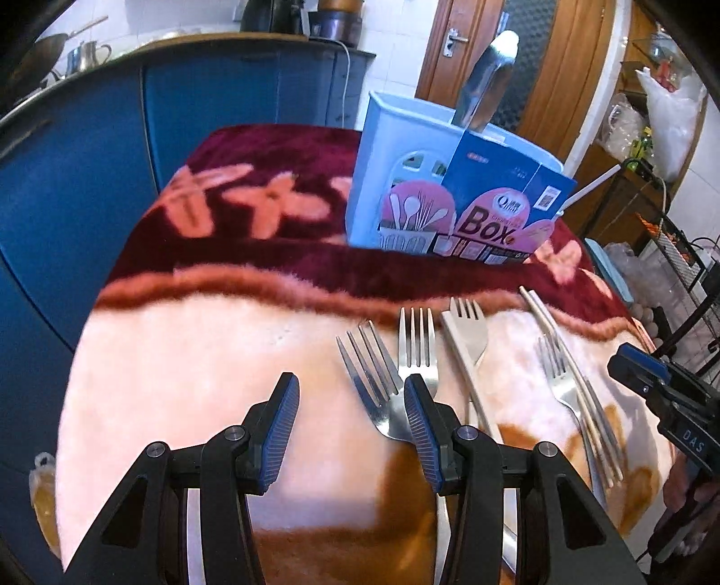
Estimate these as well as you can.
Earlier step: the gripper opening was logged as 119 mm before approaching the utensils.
What depth would a depth sensor at the camera report for the spot at x=272, y=249 (cm)?
Answer:
19.3 cm
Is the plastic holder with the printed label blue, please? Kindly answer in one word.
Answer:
Yes
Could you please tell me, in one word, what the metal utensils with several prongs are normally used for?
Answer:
Eating
For this image, determine the depth of the spot at x=468, y=351. Measure in cm.
Answer:
16.0 cm
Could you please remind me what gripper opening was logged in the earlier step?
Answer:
The gripper opening was logged as 119 mm.
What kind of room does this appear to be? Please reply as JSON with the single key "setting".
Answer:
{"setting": "kitchen"}
